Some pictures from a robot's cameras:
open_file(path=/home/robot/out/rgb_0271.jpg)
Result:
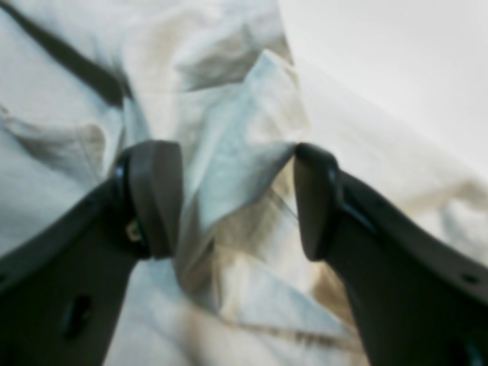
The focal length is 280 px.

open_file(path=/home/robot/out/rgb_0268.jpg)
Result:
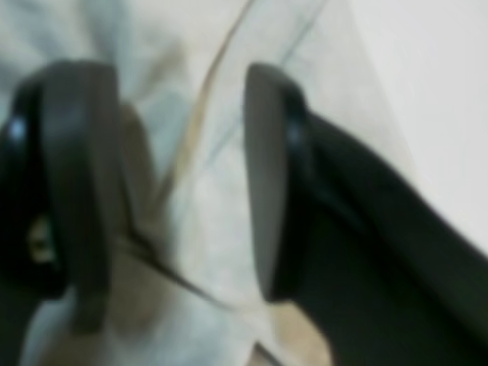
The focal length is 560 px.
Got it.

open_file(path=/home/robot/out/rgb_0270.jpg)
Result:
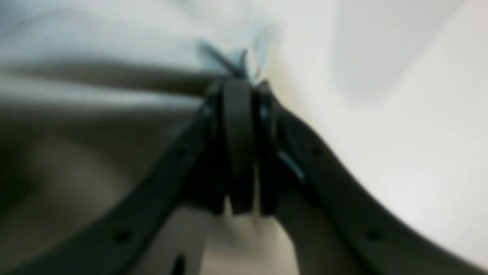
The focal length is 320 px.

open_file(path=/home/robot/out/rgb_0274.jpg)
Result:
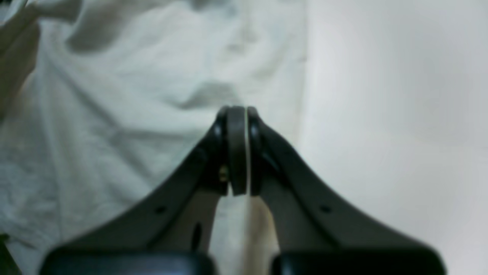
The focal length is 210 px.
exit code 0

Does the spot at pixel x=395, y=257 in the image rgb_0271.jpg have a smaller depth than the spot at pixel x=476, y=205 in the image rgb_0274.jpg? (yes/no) yes
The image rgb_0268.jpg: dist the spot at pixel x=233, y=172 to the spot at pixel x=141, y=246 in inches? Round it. 1
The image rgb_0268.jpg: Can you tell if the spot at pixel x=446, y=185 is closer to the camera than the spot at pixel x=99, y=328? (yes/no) no
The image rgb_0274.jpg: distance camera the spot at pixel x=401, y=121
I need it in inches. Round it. 6
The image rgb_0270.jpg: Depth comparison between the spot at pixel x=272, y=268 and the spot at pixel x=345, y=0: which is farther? spot at pixel x=345, y=0
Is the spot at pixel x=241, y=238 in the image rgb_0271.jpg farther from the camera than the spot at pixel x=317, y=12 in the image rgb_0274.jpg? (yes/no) no
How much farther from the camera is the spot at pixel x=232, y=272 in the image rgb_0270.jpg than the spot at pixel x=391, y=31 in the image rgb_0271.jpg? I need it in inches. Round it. 3
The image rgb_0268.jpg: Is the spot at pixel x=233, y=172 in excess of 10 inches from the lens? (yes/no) no
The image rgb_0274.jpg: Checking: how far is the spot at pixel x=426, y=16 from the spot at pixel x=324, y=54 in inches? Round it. 3
